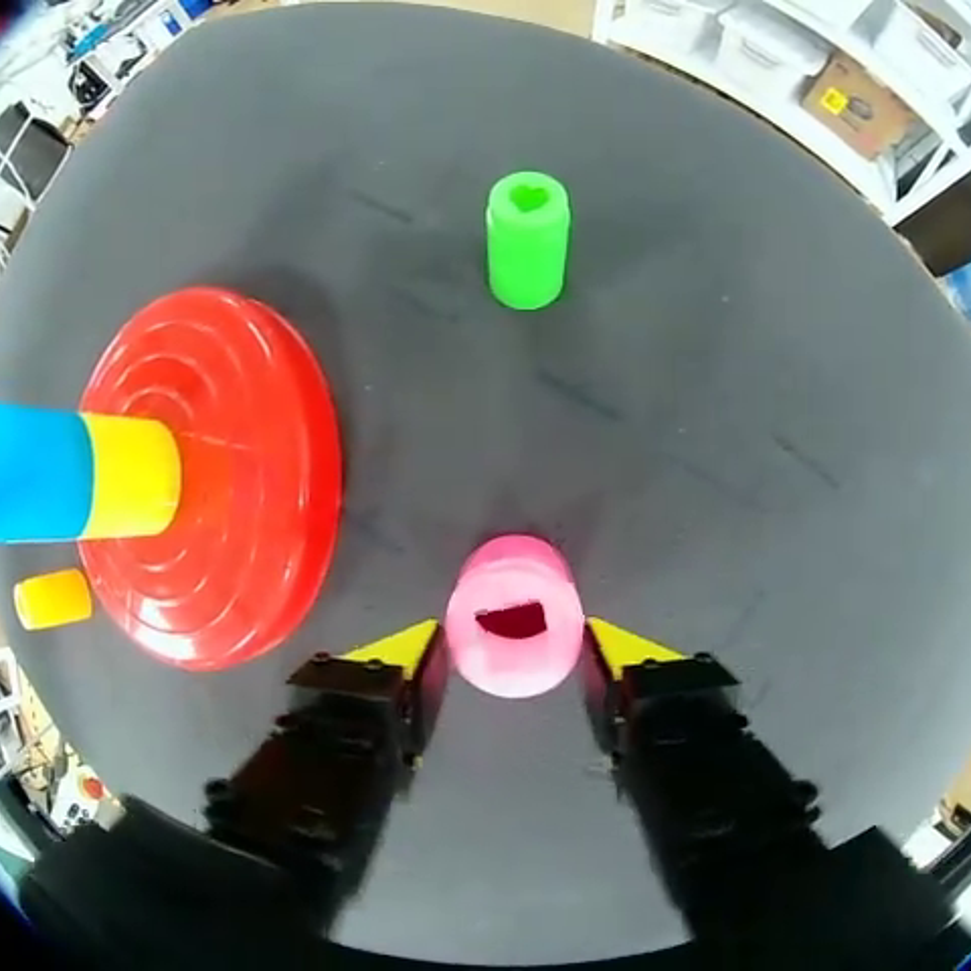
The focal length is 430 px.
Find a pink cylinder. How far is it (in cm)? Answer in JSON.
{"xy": [514, 615], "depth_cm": 10.0}
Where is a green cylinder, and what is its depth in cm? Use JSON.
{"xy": [526, 213], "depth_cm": 10.1}
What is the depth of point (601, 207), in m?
0.154
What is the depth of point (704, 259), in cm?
15.4
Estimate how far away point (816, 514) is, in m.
0.152
